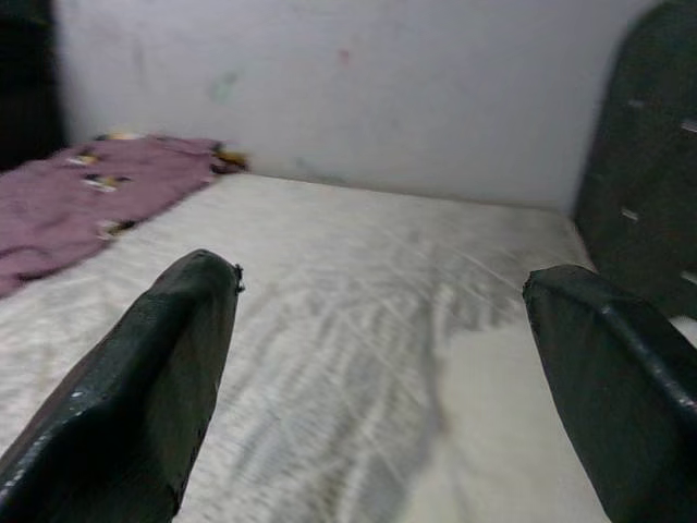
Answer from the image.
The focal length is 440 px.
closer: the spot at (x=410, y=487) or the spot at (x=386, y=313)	spot at (x=410, y=487)
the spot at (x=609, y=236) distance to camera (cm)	90.2
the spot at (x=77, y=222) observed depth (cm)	107.4
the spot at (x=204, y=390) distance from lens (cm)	8.1
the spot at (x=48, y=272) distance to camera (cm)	89.5
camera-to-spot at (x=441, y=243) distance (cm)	106.4
